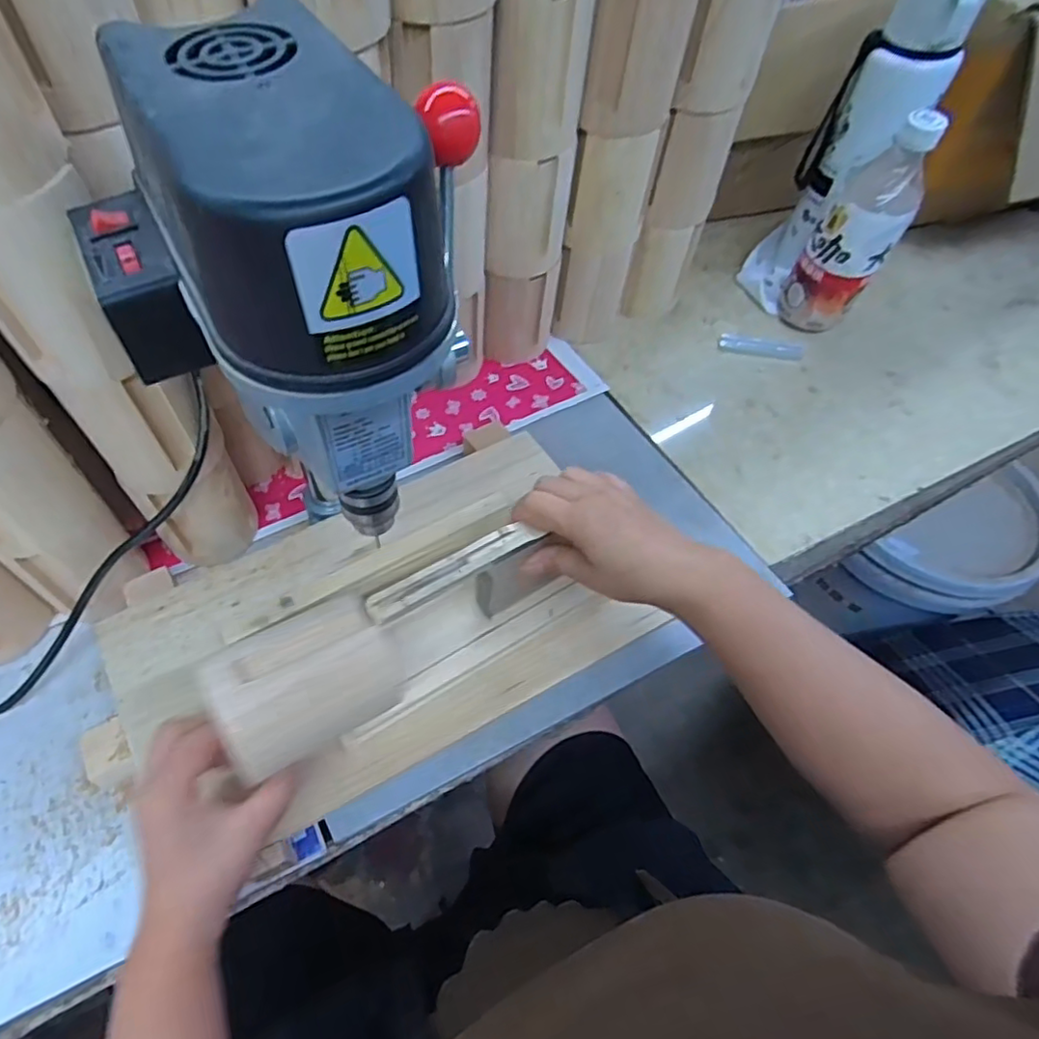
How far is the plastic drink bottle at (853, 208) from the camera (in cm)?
56.9
